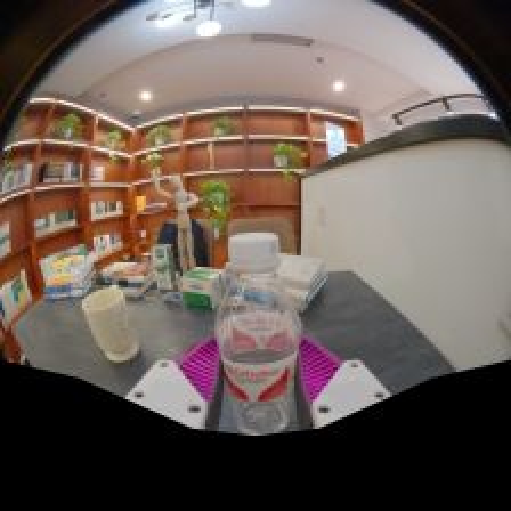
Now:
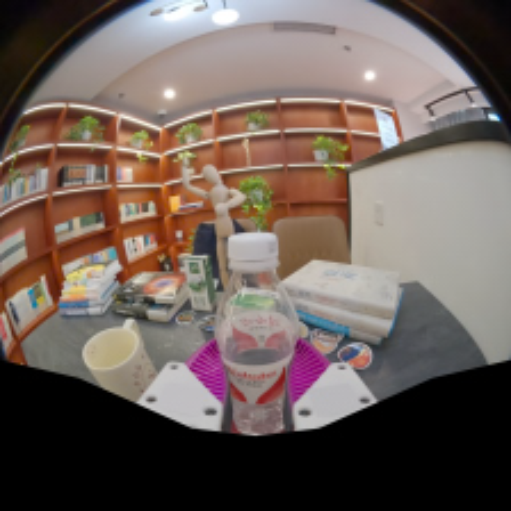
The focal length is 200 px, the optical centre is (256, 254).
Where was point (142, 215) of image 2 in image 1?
[110, 214]
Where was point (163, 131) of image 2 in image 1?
[135, 131]
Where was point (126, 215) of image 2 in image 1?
[96, 213]
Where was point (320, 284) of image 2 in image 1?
hidden
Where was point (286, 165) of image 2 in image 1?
[246, 169]
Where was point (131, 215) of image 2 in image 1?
[100, 213]
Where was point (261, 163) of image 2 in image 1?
[223, 167]
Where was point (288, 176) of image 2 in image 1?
[248, 180]
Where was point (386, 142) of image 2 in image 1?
[332, 152]
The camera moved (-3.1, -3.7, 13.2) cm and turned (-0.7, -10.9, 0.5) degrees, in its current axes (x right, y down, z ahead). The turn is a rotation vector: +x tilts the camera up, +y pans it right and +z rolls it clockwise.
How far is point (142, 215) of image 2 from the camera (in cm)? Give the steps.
In image 1: (110, 214)
Lens distortion: too large to triangulate
Depth by eye ≈ 212.0 cm
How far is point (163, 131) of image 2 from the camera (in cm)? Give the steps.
In image 1: (135, 131)
Lens distortion: too large to triangulate
Depth by eye ≈ 211.5 cm
